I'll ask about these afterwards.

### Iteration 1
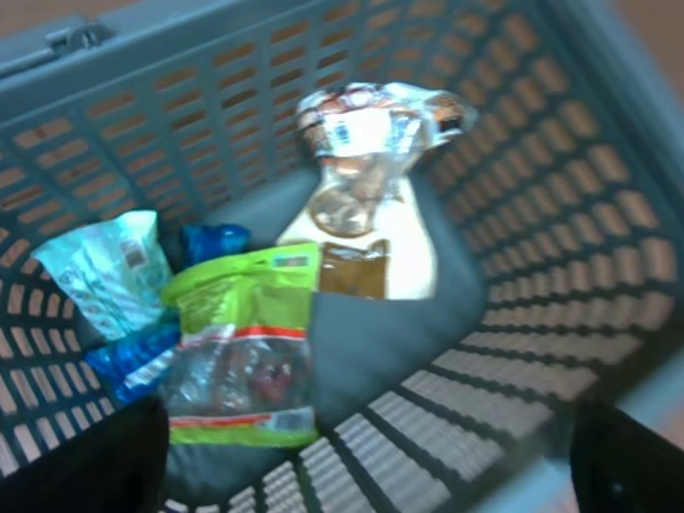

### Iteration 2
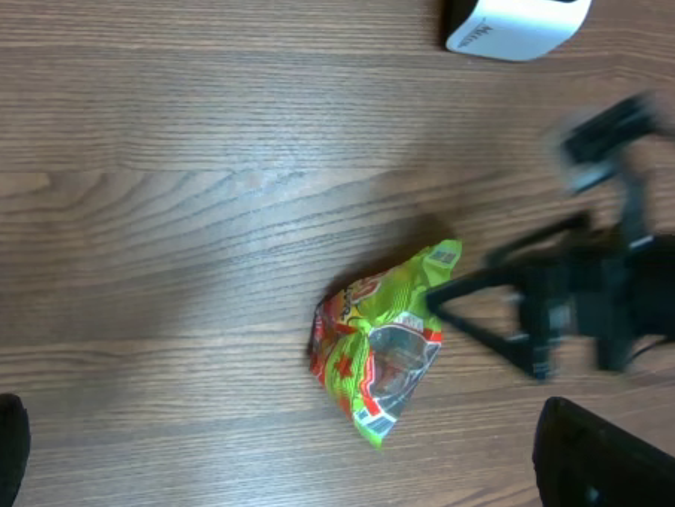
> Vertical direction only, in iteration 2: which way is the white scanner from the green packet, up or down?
up
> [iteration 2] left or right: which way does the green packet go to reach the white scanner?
right
